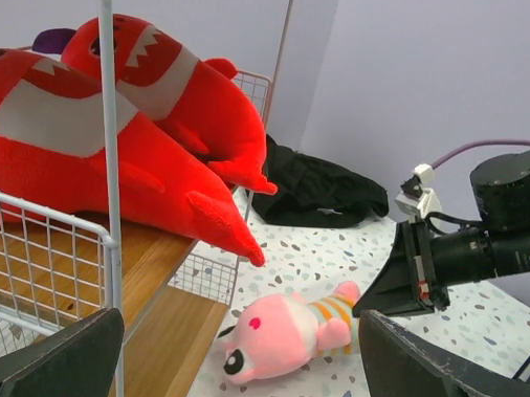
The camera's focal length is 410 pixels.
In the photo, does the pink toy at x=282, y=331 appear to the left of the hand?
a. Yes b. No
b
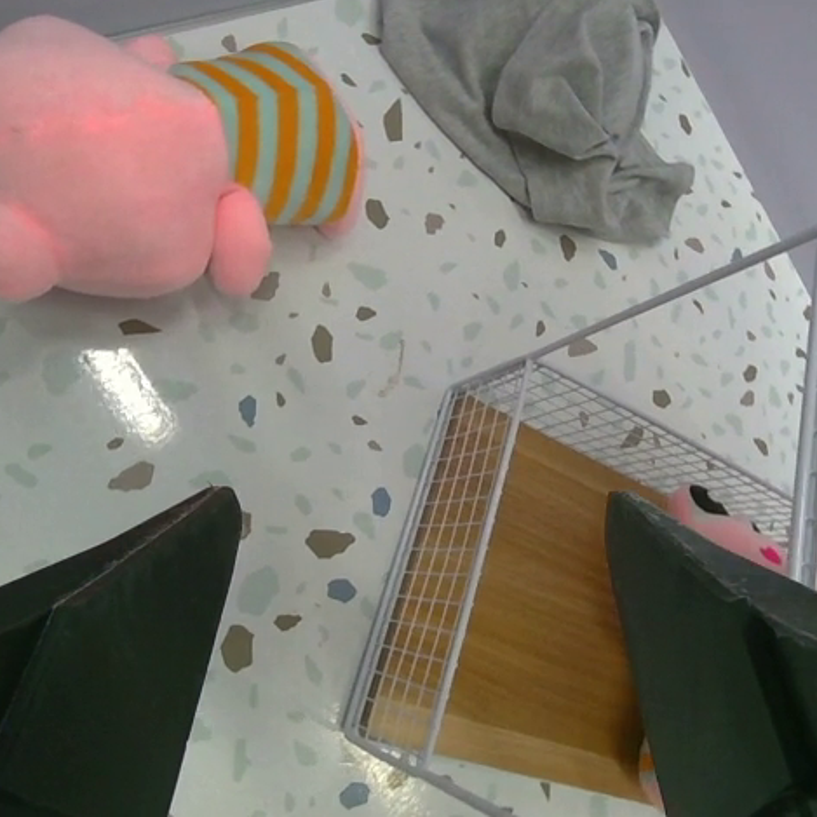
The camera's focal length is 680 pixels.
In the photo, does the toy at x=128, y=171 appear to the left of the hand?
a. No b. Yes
b
